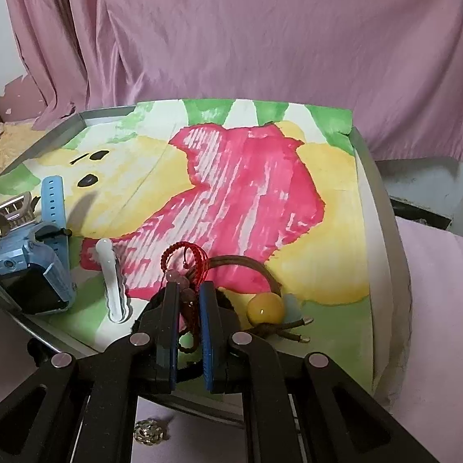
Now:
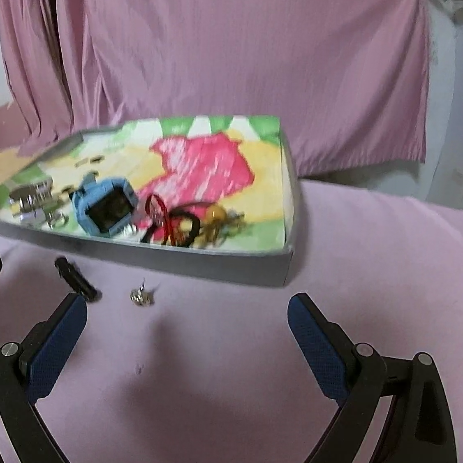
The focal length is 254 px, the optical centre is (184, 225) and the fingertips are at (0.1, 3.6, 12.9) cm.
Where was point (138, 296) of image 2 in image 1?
[145, 434]
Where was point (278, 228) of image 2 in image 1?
[362, 324]
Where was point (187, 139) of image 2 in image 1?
[224, 130]
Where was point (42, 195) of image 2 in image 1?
[15, 220]
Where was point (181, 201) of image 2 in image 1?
[216, 247]
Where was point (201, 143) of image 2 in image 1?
[244, 139]
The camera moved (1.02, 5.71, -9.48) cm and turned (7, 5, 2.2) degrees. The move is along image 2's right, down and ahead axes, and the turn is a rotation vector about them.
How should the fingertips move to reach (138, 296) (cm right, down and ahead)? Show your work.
Same point in image 1: (145, 434)
Lens distortion: too large to triangulate
Depth by eye ~ 16.7 cm
Right of the camera ~ -3.2 cm
Down from the camera ~ 4.9 cm
From the fingertips = (right, down, depth) - fingertips = (-3.2, 4.9, 16.7) - (0.1, 3.6, 12.9) = (-3.3, 1.3, 3.8) cm
Would closing now pinch that exact spot? no
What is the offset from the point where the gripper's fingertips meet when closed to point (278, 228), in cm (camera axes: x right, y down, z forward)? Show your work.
Same point in image 1: (362, 324)
Lens distortion: too large to triangulate
Depth by eye ~ 19.7 cm
Right of the camera ~ 7.7 cm
Down from the camera ~ 0.2 cm
From the fingertips = (right, down, depth) - fingertips = (7.7, 0.2, 19.7) - (0.1, 3.6, 12.9) = (7.6, -3.4, 6.8) cm
Would closing now pinch that exact spot? no
